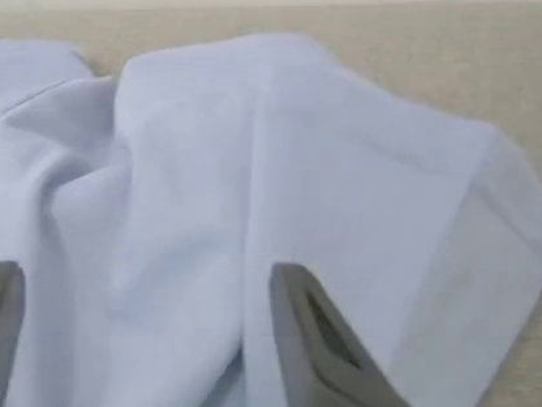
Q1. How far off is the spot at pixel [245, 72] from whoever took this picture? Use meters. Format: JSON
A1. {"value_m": 0.228}

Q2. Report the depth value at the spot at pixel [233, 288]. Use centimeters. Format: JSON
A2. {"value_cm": 18.3}

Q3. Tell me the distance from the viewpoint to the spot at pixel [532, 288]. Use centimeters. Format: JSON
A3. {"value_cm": 23.9}

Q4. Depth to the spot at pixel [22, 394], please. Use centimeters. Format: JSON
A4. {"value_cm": 18.4}

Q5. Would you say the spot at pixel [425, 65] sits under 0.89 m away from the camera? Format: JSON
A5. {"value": true}

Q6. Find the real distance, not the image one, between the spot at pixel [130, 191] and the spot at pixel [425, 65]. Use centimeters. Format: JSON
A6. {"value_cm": 20.1}

